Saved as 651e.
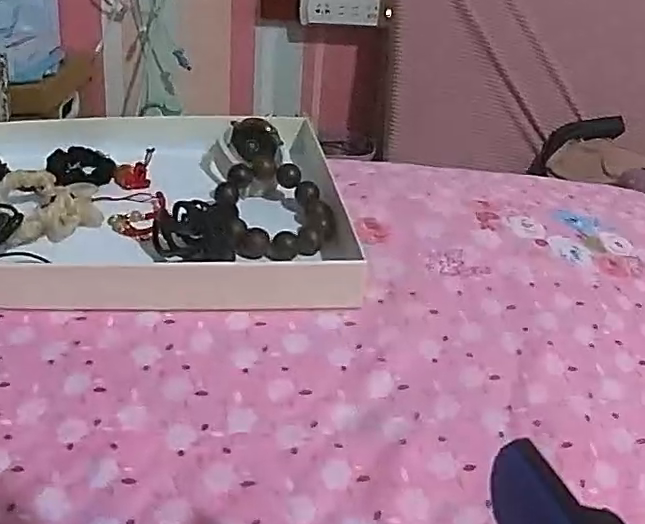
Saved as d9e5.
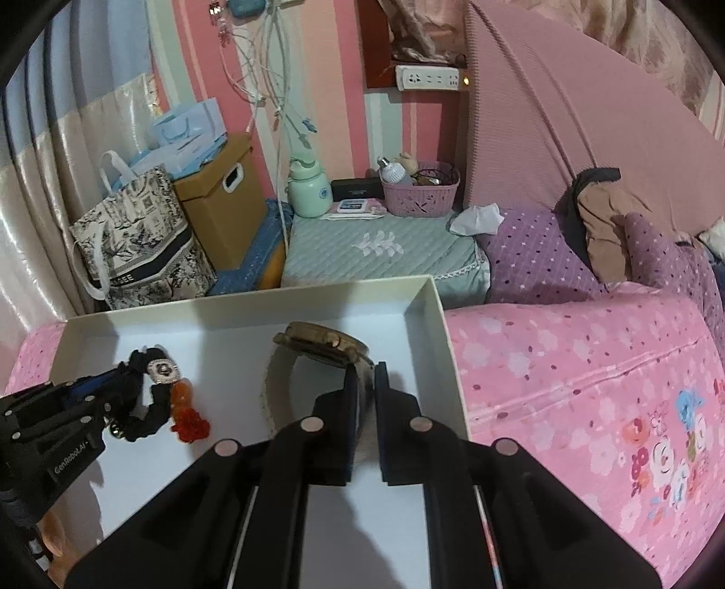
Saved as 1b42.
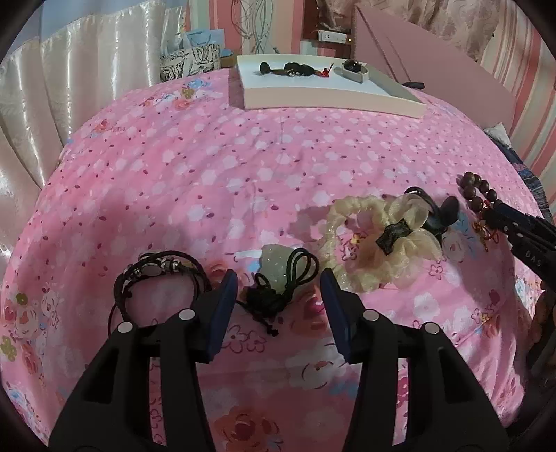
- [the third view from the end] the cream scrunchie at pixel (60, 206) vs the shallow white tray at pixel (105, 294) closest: shallow white tray
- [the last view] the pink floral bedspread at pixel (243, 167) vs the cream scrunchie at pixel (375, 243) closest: cream scrunchie
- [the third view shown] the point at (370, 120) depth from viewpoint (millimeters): 274
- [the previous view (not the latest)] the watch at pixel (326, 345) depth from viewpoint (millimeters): 121
